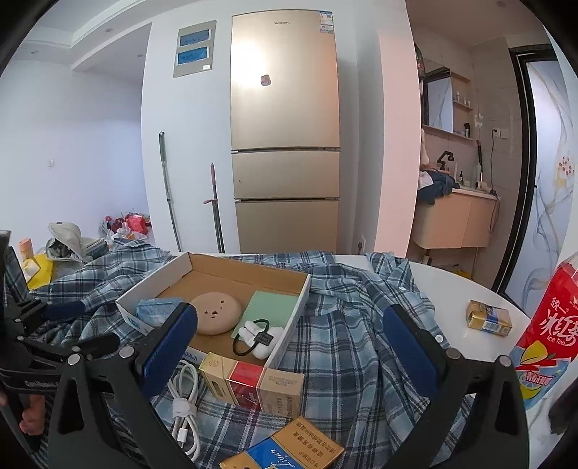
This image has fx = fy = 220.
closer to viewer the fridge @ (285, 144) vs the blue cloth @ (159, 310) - The blue cloth
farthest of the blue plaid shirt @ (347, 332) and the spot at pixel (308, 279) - The spot at pixel (308, 279)
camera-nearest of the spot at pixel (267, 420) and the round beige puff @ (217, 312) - The spot at pixel (267, 420)
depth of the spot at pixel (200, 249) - 176 cm
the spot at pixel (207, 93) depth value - 128 cm
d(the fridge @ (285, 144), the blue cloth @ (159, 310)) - 91 cm
